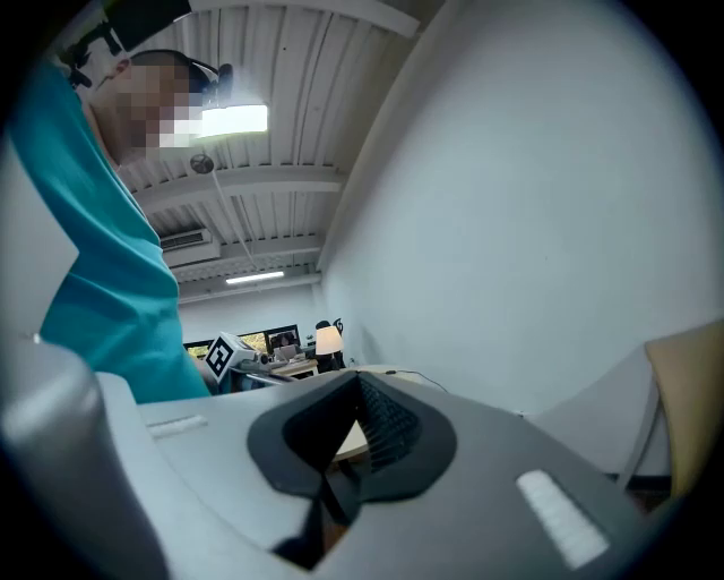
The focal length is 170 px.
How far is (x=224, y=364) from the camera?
22.3 cm

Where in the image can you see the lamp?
(329, 338)

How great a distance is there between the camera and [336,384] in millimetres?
95

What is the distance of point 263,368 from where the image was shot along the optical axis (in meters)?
0.264

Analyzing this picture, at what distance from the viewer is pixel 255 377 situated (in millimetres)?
220

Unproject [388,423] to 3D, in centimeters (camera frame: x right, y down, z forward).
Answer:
(1.5, 7.7, 7.7)

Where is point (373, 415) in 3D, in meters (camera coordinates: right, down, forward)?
(0.008, 0.082, 0.089)

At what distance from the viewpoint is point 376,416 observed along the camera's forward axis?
0.087 meters

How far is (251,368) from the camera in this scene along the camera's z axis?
24.8 cm

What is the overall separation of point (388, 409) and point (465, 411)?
3.9 centimetres

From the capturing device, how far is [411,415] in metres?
0.065

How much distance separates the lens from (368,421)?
0.092m
